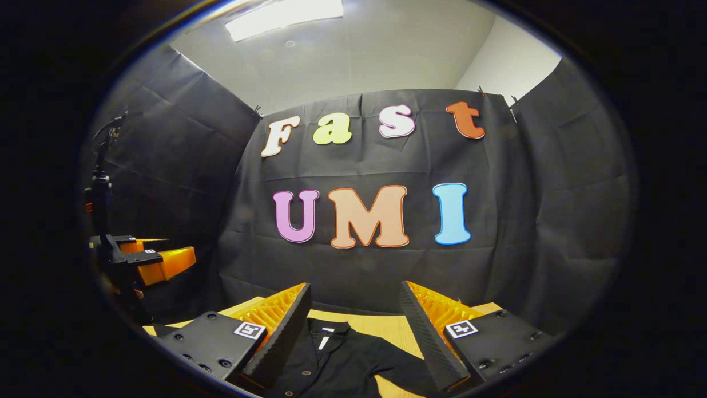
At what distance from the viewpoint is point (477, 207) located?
2.308 ft

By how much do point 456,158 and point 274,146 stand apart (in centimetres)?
106.7

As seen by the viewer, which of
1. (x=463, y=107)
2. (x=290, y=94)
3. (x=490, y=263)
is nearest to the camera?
(x=490, y=263)

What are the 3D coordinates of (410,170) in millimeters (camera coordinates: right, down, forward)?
(264, -155, 844)

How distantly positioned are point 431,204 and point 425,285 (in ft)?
1.321

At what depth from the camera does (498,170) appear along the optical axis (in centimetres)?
70.8

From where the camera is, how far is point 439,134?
33.53 inches

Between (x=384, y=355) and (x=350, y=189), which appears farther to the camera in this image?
(x=350, y=189)

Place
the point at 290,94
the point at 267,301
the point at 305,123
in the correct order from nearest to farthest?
the point at 267,301 < the point at 305,123 < the point at 290,94

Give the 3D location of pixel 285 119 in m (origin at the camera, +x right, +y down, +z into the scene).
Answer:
(-0.484, -0.655, 1.190)

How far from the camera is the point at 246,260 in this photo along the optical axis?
0.942 meters

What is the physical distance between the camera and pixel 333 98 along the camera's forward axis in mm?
1143

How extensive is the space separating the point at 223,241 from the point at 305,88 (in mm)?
2123

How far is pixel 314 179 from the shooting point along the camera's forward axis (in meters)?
0.975

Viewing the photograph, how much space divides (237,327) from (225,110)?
137.6 centimetres

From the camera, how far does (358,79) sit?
6.056 ft

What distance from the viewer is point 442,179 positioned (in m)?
0.787

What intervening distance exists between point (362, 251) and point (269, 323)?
76.2 cm

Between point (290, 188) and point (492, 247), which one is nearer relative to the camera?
point (492, 247)

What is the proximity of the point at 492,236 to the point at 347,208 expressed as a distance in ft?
2.260

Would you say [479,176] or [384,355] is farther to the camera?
[479,176]

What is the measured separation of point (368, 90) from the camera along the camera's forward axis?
203.5cm

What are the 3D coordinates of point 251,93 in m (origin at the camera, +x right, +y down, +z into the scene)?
(-1.313, -1.611, 1.825)
